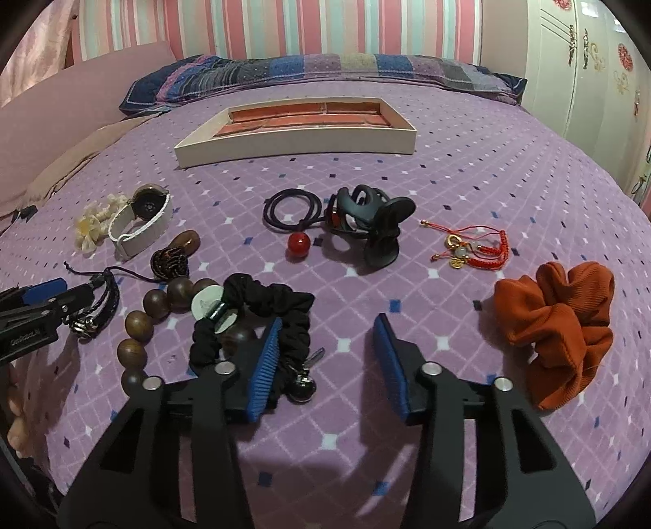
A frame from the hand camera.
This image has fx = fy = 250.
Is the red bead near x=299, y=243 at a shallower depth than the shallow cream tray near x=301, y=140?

Yes

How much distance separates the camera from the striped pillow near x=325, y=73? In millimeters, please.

888 millimeters

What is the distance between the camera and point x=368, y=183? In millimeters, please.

235 millimeters

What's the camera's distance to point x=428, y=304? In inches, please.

5.4 inches

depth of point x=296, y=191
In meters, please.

0.216 meters

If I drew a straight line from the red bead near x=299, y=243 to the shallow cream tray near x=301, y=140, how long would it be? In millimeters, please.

188 millimeters

